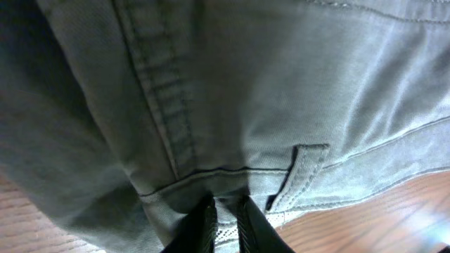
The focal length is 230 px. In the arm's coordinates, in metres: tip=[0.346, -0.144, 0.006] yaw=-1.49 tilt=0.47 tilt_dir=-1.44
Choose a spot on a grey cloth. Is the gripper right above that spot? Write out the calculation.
Grey cloth: pixel (178, 100)
Where the gripper would land: (219, 200)
Gap right in the picture ≈ -0.013 m
Gap up in the picture ≈ 0.045 m
Picture right, in the arm's axes = (cos(yaw), sin(yaw)) = (cos(-1.49), sin(-1.49)) = (0.081, -0.997)
Picture up, in the arm's axes = (-sin(yaw), cos(yaw)) = (0.997, 0.081)
Move = gap right × picture right + gap up × picture up = -0.013 × (0.081, -0.997) + 0.045 × (0.997, 0.081) = (0.044, 0.017) m
Goal = tip + move = (0.346, -0.144) + (0.044, 0.017) = (0.390, -0.127) m
Length of the move = √(0.044² + 0.017²) = 0.047 m
Lined up (within 0.02 m)? 0.047 ≥ 0.02, so no
